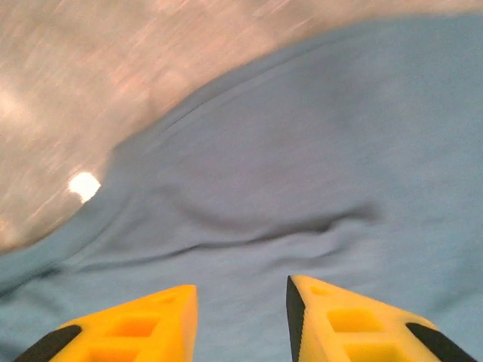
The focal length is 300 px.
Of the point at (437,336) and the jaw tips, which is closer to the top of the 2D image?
The jaw tips

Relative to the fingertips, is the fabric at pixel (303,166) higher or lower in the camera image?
Higher

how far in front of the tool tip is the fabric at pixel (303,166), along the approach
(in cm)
Approximately 10.0 centimeters

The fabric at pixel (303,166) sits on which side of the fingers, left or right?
Right

